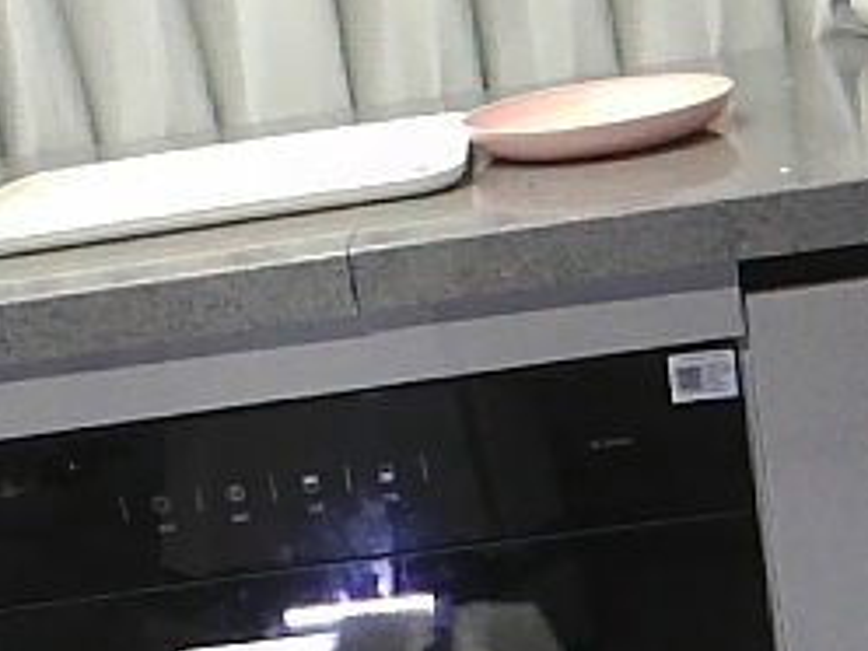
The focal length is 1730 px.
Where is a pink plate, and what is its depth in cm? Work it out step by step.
Location: (621, 127)
Endpoints: (469, 139), (728, 96)
Apparent size = √((728 - 469)² + (139 - 96)²) = 263 px
Actual size ≈ 18.0 cm
Depth = focal length × actual size / apparent size = 1730 × 18.0 / 263 = 118.4 cm
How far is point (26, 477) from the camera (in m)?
1.08
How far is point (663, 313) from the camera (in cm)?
103.7
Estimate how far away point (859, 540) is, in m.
1.07
